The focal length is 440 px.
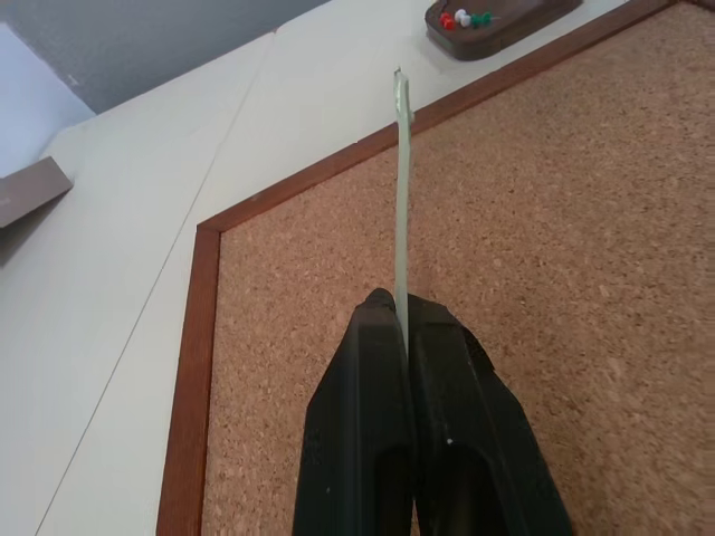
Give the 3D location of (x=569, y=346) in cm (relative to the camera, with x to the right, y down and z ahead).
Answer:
(6.2, 2.2, 12.9)

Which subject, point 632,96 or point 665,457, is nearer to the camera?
point 665,457

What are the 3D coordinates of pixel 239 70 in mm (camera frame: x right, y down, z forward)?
(-126, -216, 468)

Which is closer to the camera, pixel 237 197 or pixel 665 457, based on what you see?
pixel 665 457

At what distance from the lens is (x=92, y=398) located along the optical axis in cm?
22.4

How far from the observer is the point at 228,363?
0.186 metres

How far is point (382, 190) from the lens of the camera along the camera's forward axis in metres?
0.212

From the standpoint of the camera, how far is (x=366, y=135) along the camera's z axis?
0.267 m

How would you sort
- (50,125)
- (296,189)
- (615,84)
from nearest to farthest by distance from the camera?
(615,84), (296,189), (50,125)

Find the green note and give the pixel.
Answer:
[402,211]

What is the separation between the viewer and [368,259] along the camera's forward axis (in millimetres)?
187

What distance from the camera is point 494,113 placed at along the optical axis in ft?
0.695

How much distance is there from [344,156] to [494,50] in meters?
0.118

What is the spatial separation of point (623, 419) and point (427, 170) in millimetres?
132

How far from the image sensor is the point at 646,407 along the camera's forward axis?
0.366 ft

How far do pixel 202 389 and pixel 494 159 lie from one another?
157 millimetres

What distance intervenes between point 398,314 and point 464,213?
0.109 metres

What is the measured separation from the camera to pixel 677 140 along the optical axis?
0.514 ft
